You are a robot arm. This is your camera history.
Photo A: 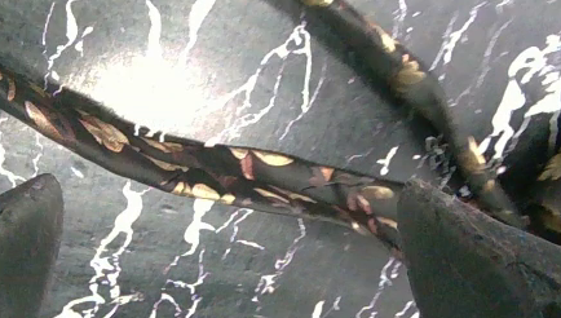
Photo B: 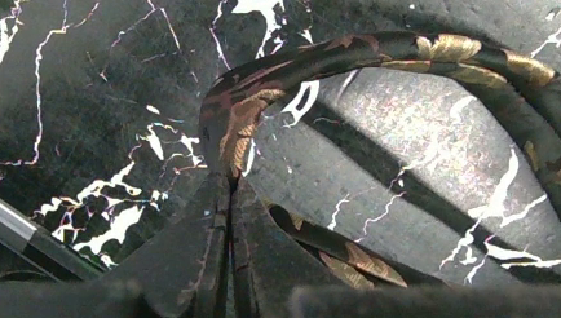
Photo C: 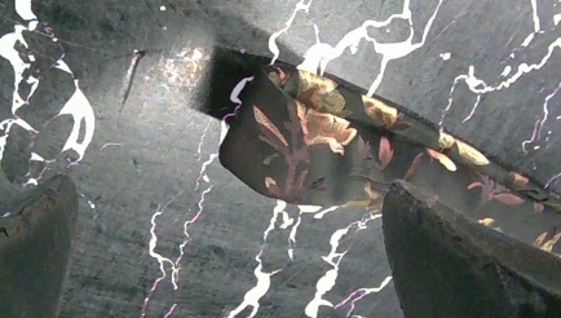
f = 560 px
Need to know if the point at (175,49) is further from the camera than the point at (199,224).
no

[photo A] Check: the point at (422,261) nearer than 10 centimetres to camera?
no

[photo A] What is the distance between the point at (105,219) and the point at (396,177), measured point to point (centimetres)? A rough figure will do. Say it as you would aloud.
fifteen centimetres

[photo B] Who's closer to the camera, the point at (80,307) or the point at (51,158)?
the point at (80,307)

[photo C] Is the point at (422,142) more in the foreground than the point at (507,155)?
yes

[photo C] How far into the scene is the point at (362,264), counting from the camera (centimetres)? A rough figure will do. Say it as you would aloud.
twenty-seven centimetres

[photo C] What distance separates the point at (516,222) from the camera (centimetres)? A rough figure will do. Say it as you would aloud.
twenty-six centimetres

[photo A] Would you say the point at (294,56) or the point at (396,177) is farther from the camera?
the point at (396,177)

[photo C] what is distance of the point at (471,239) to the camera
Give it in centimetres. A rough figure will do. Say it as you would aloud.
ten centimetres

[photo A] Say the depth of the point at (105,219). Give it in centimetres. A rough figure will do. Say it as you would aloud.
twenty-three centimetres

